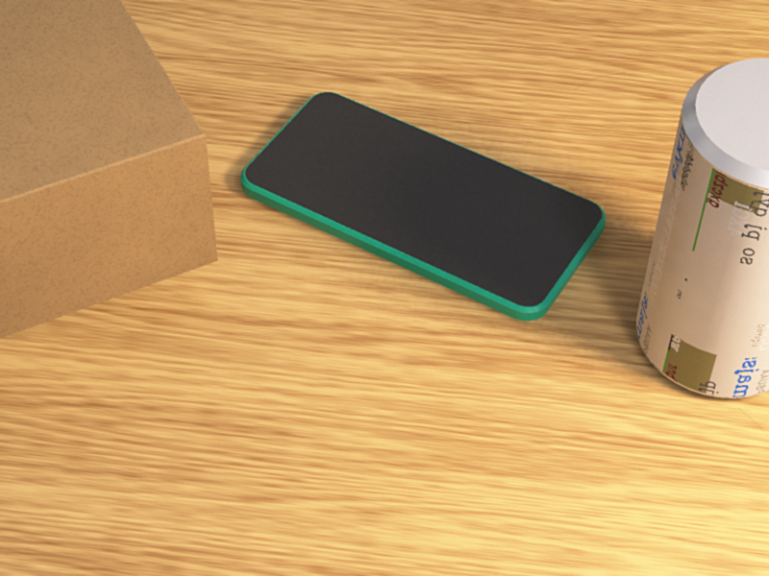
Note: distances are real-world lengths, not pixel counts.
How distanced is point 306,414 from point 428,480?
0.055m

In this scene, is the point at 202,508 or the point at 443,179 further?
the point at 443,179

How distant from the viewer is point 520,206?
662 mm

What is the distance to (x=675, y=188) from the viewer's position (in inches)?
21.77

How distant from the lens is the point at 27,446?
23.14 inches

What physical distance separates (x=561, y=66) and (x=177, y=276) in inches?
8.43

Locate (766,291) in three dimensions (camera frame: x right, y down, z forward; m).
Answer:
(0.135, 0.001, 0.555)

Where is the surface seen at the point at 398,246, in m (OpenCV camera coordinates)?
(0.006, -0.017, 0.646)

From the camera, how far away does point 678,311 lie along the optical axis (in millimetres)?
582

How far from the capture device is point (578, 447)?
592 millimetres

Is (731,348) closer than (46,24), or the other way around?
(731,348)

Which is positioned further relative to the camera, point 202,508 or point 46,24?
point 46,24

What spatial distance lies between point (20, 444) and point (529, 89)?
0.938 ft

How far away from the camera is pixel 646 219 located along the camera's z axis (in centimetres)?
67.0

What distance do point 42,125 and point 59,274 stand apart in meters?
0.058

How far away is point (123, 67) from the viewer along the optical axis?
24.36 inches

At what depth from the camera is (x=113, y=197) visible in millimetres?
595

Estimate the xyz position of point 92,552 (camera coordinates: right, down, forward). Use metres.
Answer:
(-0.104, 0.094, 0.559)

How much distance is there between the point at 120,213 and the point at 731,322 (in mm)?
234

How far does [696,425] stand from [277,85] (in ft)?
0.833

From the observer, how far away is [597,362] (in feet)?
2.030
